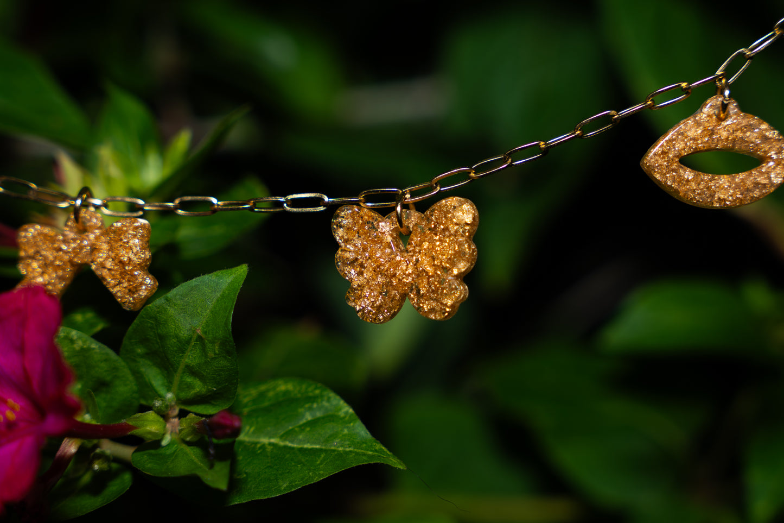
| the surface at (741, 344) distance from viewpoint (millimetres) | 112 |
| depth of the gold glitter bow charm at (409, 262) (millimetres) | 86 |
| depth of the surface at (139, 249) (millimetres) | 84 |
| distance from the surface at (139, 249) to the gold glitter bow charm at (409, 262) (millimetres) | 29 |
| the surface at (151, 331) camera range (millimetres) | 80 |
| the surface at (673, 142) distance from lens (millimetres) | 86 |
